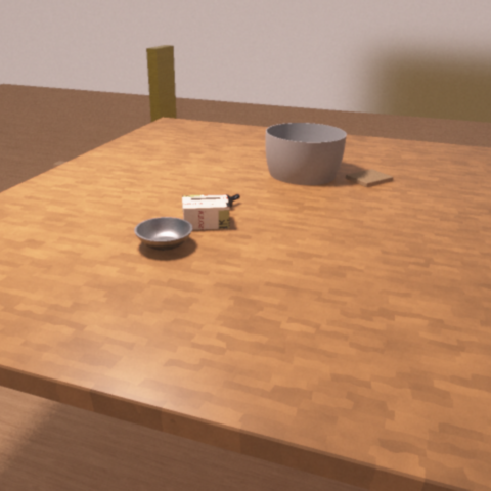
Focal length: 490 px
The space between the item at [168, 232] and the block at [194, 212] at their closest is 0.5in.
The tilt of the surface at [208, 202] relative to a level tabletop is 1°.
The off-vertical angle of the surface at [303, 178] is 15°.
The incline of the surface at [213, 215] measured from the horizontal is 90°.
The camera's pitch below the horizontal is 27°.
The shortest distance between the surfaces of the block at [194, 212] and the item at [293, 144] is 7.6in.
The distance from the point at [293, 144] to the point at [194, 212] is 10.8in.
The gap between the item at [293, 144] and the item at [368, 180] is 0.6in.
